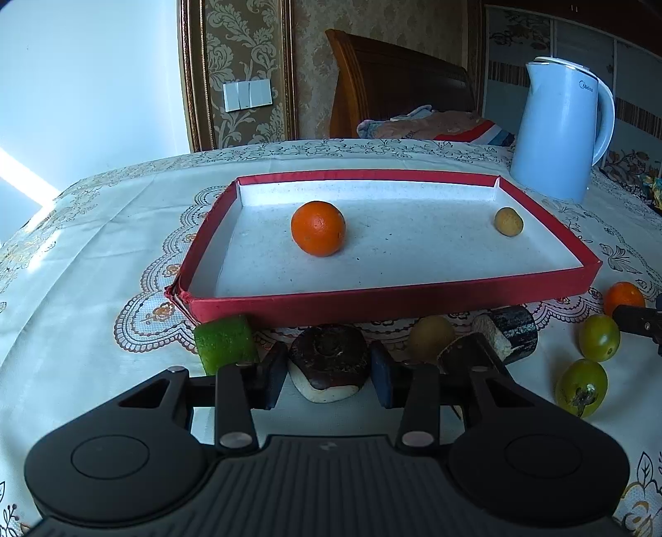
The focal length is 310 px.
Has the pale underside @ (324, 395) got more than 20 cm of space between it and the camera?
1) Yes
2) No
2
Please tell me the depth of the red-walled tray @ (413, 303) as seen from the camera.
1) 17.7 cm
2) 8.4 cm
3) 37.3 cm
1
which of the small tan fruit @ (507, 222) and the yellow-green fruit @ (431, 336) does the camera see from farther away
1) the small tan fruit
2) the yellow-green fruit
1
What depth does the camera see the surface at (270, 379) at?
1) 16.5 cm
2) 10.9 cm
2
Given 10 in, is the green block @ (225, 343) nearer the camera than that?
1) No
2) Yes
2
